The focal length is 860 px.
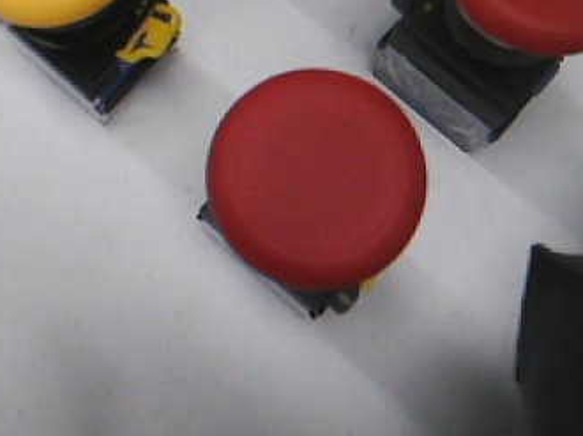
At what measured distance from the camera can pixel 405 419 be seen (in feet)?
0.716

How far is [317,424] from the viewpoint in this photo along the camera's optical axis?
216 millimetres

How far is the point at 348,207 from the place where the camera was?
0.149m

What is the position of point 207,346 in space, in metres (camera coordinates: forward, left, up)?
(0.217, 0.021, -0.031)

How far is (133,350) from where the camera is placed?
21.5cm

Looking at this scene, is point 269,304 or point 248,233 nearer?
point 248,233

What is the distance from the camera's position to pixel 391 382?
0.720ft

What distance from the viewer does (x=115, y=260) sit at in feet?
0.717

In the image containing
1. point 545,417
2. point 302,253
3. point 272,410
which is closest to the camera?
point 545,417

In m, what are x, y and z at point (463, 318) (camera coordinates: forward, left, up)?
(0.223, -0.042, -0.024)

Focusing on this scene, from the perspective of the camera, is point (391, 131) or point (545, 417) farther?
point (391, 131)

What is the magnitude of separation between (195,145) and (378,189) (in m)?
0.086

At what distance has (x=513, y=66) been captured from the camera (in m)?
0.192

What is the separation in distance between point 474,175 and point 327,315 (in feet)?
0.173

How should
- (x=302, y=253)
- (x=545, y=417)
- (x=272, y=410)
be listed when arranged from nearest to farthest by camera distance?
(x=545, y=417)
(x=302, y=253)
(x=272, y=410)

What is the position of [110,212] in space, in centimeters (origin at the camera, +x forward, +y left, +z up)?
(22.0, 4.6, 0.1)

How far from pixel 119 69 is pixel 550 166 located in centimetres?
11.4

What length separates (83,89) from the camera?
0.192 metres

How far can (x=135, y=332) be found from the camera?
0.709 feet

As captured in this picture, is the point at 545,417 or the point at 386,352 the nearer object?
the point at 545,417

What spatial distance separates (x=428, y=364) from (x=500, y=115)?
0.210 feet

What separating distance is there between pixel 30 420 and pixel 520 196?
0.439 ft

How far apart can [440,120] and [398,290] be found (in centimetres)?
4.5
